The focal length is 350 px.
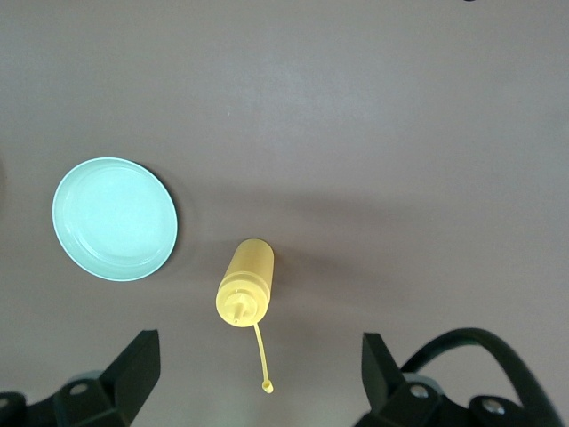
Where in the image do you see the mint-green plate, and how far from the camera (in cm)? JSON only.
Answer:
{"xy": [114, 220], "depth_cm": 55.4}

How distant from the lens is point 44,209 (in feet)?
1.838

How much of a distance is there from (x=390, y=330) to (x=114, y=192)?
0.507m

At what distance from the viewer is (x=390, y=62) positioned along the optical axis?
49.0 centimetres

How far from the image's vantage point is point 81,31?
19.66 inches

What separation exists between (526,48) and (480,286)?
360mm

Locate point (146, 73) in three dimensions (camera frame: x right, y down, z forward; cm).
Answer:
(-20.9, -21.0, 50.8)

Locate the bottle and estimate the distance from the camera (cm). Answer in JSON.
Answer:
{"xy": [246, 283], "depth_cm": 41.4}

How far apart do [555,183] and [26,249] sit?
857mm

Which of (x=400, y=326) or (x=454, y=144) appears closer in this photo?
(x=454, y=144)

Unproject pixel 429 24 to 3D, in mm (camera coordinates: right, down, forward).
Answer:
(201, -267, 478)

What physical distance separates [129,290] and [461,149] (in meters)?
0.582

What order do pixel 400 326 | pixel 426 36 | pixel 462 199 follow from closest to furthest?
pixel 426 36 < pixel 462 199 < pixel 400 326

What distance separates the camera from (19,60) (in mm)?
512

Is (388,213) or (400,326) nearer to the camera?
(388,213)

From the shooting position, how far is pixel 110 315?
0.596 meters

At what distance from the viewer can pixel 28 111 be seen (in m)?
0.528

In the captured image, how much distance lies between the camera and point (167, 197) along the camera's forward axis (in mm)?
529

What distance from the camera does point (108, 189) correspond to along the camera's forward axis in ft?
1.778
